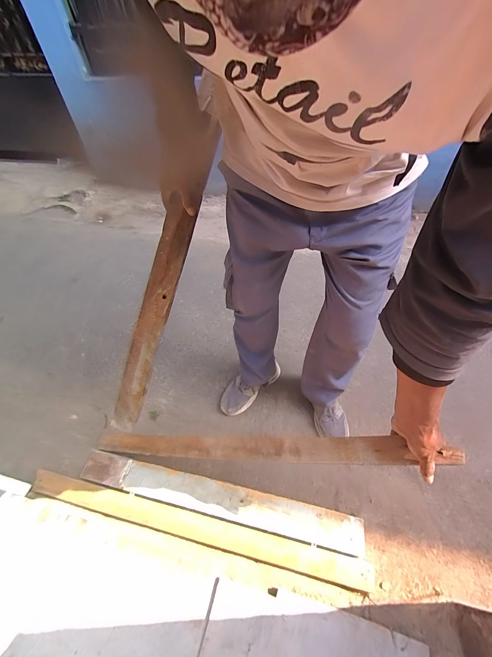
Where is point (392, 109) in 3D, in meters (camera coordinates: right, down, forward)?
(0.106, -0.158, 0.197)

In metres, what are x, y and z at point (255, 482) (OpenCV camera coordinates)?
(0.033, 0.521, 0.921)

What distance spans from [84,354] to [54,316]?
50.2 centimetres

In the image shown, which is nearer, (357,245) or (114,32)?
(357,245)

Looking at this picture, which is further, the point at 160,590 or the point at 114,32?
the point at 114,32

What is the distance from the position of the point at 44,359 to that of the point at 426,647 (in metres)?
1.564

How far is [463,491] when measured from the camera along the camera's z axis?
2.851ft

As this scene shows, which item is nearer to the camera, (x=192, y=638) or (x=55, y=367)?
(x=192, y=638)

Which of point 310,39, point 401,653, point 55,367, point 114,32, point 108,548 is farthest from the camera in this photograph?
point 114,32

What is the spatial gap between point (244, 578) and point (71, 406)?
853 mm

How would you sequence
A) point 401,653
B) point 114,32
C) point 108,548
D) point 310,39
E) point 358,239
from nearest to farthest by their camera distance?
1. point 310,39
2. point 358,239
3. point 401,653
4. point 108,548
5. point 114,32

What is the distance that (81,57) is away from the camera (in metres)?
1.478

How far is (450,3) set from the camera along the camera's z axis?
0.490 feet

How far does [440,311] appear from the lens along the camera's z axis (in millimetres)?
291

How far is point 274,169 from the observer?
0.485m

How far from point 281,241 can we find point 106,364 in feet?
3.151

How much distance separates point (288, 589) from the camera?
0.726 meters

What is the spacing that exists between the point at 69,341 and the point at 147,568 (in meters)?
0.967

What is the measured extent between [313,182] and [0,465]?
4.343ft

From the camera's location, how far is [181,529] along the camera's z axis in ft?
2.664

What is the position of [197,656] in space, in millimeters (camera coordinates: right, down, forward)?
(-116, 782, 651)

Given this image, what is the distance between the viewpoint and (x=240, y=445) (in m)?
0.741

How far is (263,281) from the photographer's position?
2.160 ft
